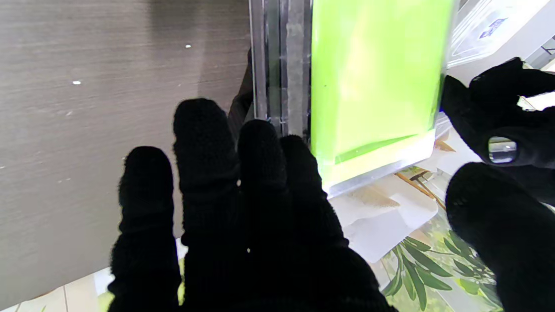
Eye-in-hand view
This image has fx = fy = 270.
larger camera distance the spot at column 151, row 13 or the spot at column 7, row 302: The spot at column 7, row 302.
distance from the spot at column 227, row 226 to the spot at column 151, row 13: 12 centimetres.
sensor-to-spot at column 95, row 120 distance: 18 centimetres.
